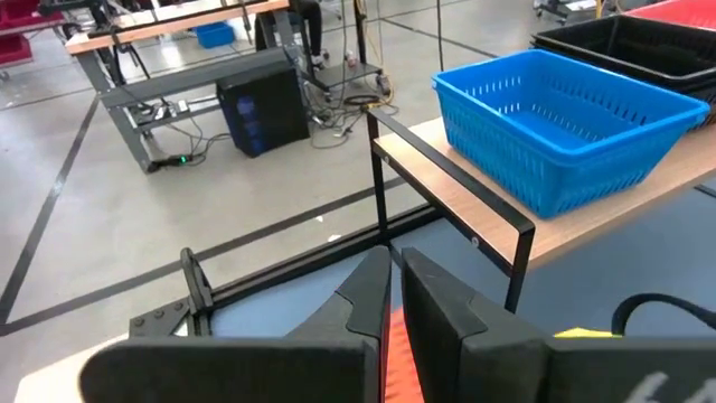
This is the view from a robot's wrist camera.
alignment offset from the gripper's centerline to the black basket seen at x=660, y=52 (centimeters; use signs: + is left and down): (-27.5, -7.6)
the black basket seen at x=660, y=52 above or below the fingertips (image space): above
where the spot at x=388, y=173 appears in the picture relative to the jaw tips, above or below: above
